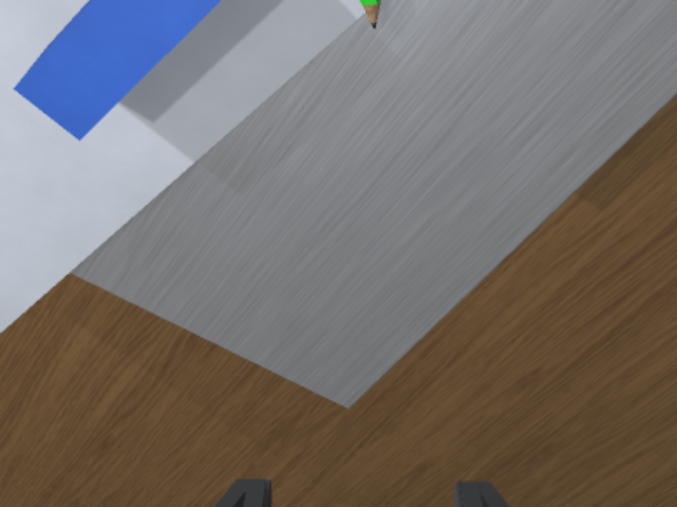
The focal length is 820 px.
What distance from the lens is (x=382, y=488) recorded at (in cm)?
181.7

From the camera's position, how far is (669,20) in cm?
37.8

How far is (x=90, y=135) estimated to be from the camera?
0.428 metres

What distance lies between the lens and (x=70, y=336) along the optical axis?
157.0 cm

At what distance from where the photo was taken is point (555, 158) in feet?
1.399

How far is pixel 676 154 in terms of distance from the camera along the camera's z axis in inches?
49.88

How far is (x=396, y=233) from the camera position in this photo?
461 millimetres

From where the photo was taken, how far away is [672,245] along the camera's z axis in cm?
137.5

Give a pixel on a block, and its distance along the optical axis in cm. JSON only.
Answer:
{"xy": [133, 20], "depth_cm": 34.0}
